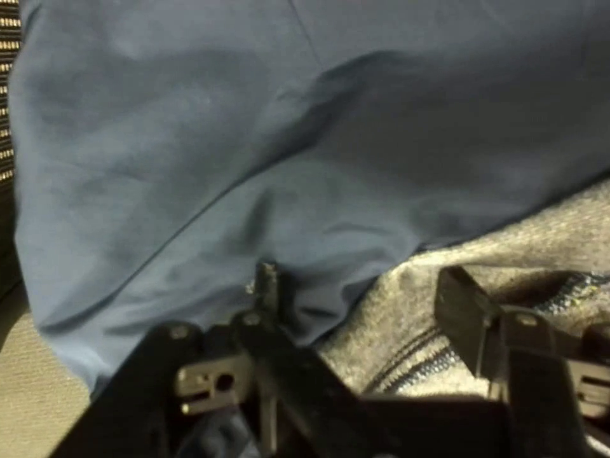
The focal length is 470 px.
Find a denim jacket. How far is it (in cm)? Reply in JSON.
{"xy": [164, 139], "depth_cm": 15.2}
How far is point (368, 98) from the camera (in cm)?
14.4
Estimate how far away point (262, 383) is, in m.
0.100
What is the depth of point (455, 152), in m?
0.140
